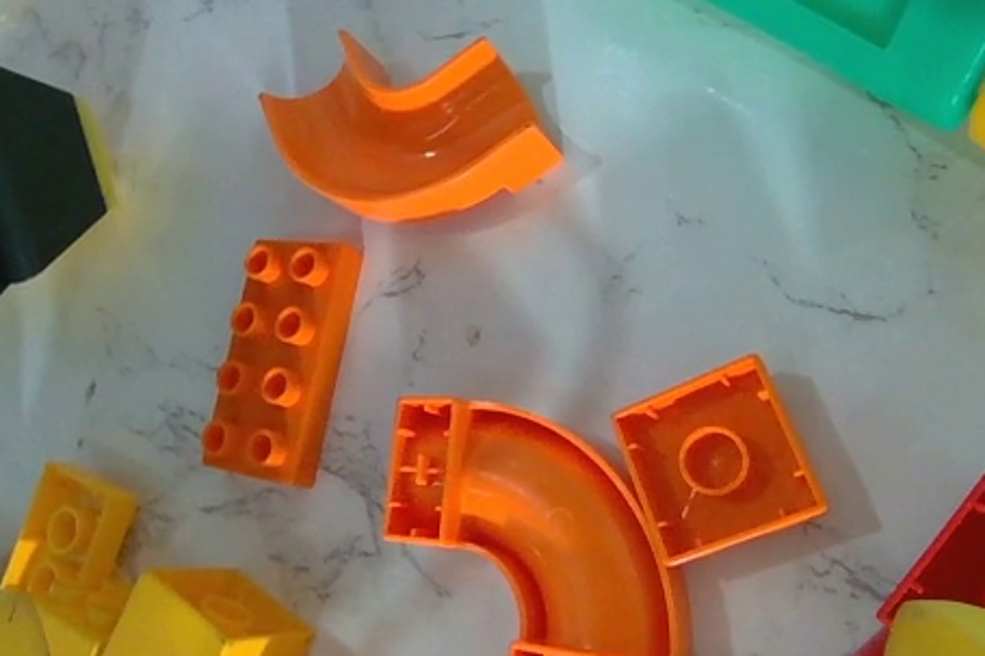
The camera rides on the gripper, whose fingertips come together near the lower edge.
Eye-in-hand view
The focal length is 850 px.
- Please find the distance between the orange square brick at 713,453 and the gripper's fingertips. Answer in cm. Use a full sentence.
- The distance from the fingertips to the orange square brick at 713,453 is 9cm.
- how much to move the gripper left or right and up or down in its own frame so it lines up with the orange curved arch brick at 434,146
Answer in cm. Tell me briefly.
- You'd move 1cm to the left and 2cm up.
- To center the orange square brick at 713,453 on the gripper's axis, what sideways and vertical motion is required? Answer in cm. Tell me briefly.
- Move the gripper 5cm to the right and 2cm down.
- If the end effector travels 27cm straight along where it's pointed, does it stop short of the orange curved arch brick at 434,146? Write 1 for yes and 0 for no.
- 0
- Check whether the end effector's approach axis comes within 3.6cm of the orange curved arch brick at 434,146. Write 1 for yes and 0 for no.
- 1
